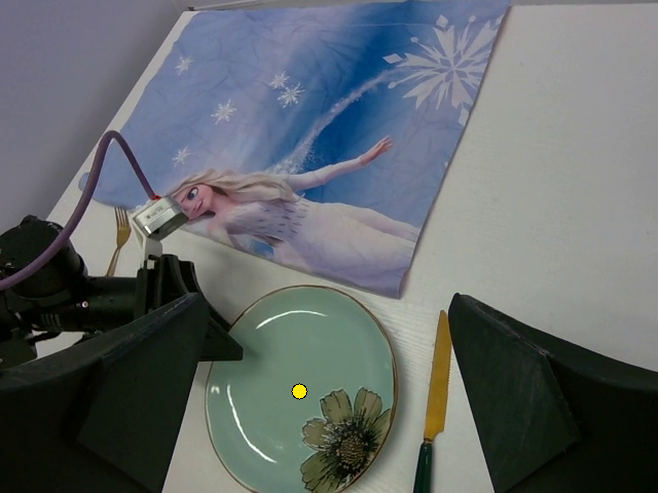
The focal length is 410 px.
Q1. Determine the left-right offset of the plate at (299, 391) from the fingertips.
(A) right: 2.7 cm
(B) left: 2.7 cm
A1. (B) left: 2.7 cm

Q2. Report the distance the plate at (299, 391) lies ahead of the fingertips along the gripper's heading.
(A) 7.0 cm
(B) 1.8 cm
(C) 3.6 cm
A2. (A) 7.0 cm

